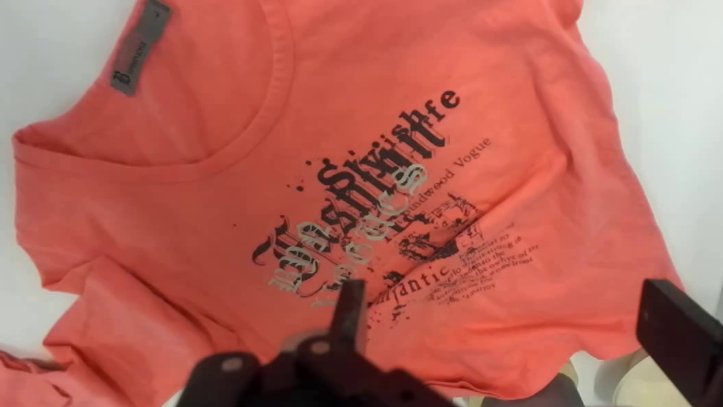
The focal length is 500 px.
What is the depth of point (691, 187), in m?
0.407
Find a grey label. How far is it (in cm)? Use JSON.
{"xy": [145, 33], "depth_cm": 28.9}
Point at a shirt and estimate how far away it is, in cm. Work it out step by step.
Location: (322, 133)
Opposite edges: (16, 218), (627, 164)
Apparent span = √((627 − 16)² + (218 − 164)²) = 613 px
True span ≈ 43.6 cm
Distance from the camera = focal length × true span ÷ apparent span = 500 × 43.6 ÷ 613 = 35.6 cm
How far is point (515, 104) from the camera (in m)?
0.348
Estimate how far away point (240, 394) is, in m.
0.099
